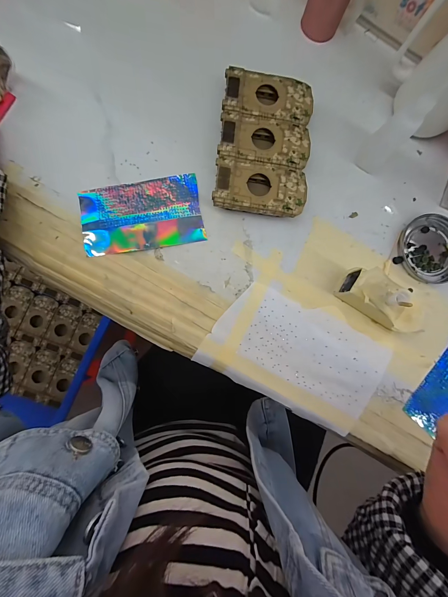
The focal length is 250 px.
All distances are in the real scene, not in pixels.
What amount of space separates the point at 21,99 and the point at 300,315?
0.380 meters

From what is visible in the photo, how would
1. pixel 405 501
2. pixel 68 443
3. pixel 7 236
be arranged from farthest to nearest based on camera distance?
1. pixel 7 236
2. pixel 405 501
3. pixel 68 443

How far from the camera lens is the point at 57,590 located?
0.383 feet

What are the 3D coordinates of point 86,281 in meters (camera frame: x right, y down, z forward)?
(-0.139, -0.017, 0.257)

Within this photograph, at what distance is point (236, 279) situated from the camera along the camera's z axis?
276 millimetres

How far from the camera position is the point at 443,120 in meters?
0.280

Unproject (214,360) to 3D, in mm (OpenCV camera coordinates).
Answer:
(-11, 66, 269)

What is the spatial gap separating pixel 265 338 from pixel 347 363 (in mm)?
95

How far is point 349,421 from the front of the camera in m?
0.272

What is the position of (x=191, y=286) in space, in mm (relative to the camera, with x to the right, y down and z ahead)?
(-34, -13, 268)

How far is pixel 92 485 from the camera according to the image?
17.5 cm

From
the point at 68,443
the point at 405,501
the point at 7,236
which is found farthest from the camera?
the point at 7,236

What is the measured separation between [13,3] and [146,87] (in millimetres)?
163

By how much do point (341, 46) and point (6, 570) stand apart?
535 millimetres

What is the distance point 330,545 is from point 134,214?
0.356 metres

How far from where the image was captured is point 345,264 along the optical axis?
0.940 ft

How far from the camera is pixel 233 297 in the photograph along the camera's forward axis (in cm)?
27.3

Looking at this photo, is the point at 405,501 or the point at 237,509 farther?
the point at 405,501

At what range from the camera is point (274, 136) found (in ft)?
0.881

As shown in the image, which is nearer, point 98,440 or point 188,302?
point 98,440

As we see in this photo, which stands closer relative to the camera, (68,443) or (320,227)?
(68,443)

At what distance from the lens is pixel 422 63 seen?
26.7 centimetres

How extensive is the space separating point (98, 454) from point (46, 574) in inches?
2.91
